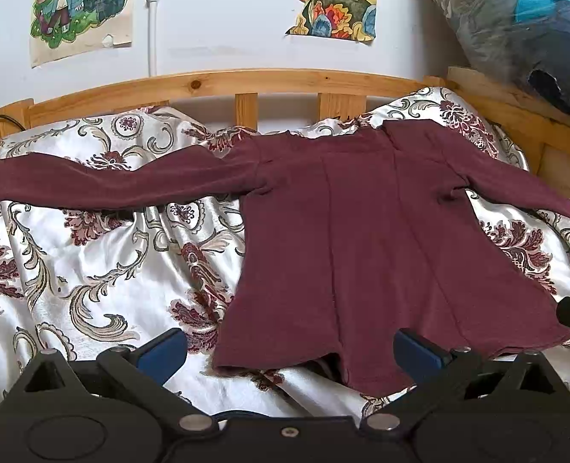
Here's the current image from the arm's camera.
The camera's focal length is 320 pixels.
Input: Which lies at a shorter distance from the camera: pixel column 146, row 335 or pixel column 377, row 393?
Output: pixel column 377, row 393
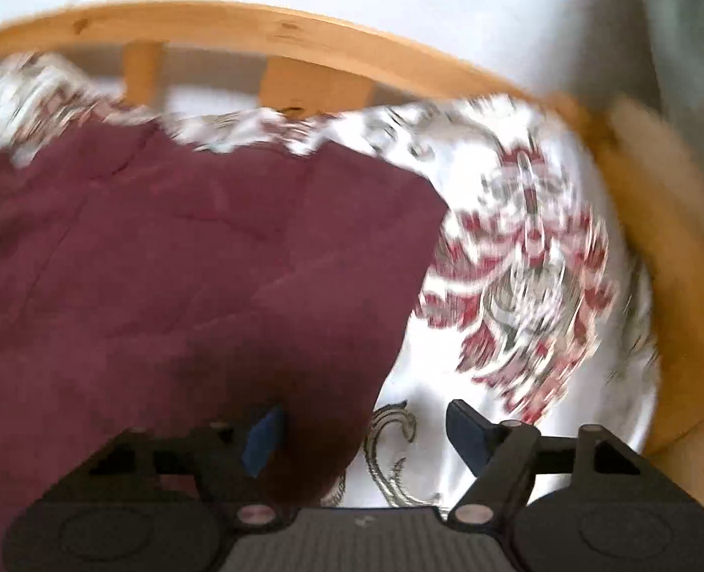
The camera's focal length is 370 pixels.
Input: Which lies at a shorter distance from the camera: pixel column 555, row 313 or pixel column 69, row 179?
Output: pixel column 555, row 313
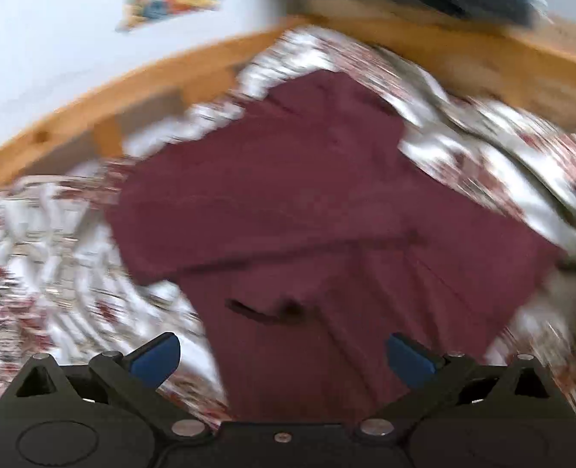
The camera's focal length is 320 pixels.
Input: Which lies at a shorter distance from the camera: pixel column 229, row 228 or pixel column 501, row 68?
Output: pixel column 229, row 228
